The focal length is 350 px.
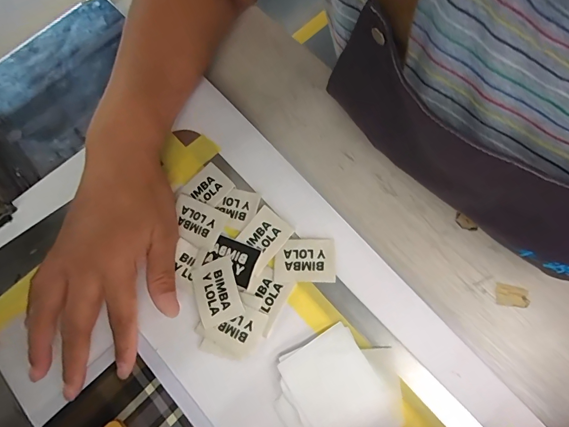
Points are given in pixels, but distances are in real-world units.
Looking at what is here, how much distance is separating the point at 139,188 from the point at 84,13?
0.786 ft

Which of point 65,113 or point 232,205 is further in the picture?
point 65,113

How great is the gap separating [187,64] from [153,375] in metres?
0.26

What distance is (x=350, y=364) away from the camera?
0.26m

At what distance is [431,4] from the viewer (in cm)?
19.7

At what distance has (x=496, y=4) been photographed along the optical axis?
0.585 ft

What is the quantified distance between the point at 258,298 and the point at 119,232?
0.370ft

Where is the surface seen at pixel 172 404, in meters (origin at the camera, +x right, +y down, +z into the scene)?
(-0.083, 0.142, 0.270)

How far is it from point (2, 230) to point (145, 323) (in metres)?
0.16

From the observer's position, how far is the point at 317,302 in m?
0.28

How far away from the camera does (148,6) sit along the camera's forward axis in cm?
31.3

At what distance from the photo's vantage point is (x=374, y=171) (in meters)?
0.32

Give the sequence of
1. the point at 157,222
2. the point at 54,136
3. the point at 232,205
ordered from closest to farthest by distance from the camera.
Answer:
1. the point at 157,222
2. the point at 232,205
3. the point at 54,136

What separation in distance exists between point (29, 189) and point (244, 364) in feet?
0.81

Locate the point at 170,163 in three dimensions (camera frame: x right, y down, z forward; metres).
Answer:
(-0.101, -0.044, 0.320)

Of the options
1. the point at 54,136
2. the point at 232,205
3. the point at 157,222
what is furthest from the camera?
the point at 54,136

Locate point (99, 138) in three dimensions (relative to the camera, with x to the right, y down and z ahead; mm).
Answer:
(-143, -58, 280)

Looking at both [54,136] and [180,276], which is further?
[54,136]

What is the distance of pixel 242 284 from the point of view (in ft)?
0.93

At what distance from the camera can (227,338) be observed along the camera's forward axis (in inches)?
10.78

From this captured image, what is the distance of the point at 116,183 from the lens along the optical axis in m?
0.27

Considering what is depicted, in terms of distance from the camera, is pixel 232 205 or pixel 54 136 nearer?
pixel 232 205

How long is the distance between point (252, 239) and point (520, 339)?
22.7 cm
